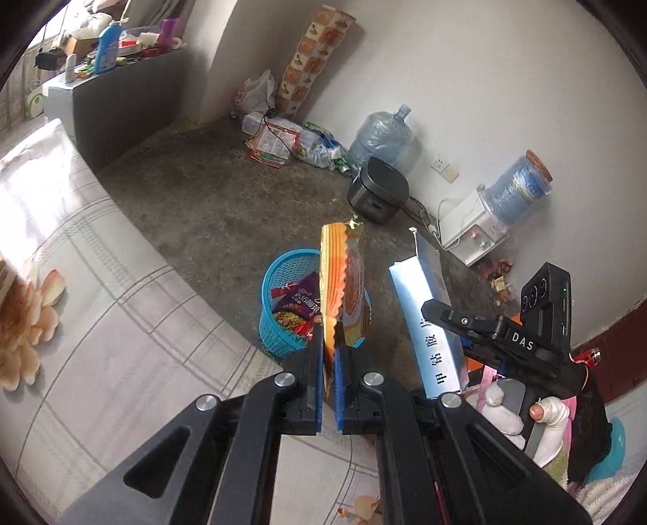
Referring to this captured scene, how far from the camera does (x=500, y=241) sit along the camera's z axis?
117.9 cm

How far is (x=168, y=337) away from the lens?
136 millimetres

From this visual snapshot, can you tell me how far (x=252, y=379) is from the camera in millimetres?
152

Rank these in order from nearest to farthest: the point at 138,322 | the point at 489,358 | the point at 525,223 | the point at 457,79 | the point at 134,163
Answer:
1. the point at 138,322
2. the point at 489,358
3. the point at 134,163
4. the point at 457,79
5. the point at 525,223

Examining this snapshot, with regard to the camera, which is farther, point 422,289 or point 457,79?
point 457,79

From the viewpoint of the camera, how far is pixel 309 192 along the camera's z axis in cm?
104.0

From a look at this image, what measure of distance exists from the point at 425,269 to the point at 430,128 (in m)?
1.327

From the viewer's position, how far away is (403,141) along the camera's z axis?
1095 mm

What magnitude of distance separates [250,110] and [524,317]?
1362 mm

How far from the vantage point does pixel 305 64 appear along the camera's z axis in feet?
3.069

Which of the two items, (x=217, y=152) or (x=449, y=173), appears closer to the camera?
(x=217, y=152)

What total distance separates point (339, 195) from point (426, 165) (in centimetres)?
63.6

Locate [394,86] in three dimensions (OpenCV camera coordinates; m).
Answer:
(0.387, -1.018, 1.043)

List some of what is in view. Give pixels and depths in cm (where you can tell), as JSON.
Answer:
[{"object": "concrete floor", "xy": [226, 210], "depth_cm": 79.7}, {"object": "orange foil snack packet", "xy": [343, 290]}, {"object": "white patterned tablecloth", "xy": [101, 282]}, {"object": "round blue plastic mesh basket", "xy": [279, 282]}]

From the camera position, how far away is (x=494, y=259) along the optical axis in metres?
1.456

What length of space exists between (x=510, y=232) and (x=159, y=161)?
5.929 ft

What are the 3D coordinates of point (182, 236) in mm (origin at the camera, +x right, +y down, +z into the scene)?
(-436, -113, 675)

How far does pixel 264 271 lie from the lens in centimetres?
74.6
